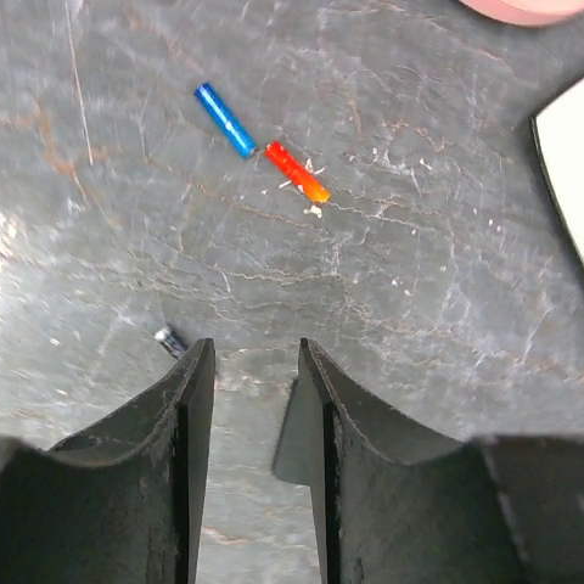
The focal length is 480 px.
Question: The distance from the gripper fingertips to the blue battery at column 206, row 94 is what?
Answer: 0.16 m

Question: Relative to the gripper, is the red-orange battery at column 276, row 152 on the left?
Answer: no

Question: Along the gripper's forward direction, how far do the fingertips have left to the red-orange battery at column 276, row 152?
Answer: 0.14 m

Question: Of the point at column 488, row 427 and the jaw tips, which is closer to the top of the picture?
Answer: the jaw tips

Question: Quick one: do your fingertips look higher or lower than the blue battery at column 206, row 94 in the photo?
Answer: lower

